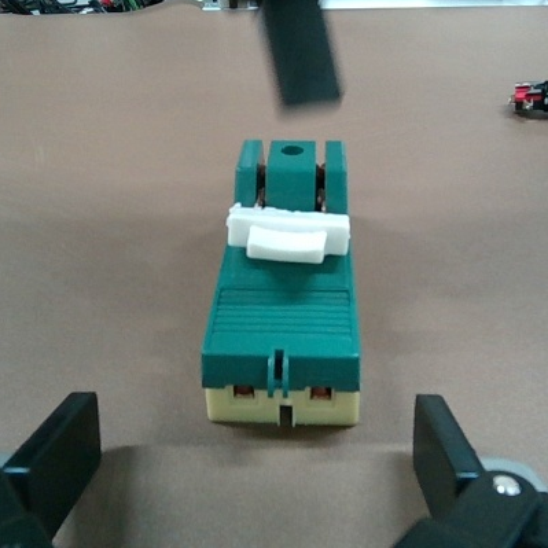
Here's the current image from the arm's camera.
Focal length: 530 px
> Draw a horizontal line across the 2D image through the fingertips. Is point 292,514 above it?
No.
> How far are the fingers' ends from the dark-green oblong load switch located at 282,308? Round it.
0.04 m.
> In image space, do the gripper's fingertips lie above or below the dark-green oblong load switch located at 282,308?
Below.
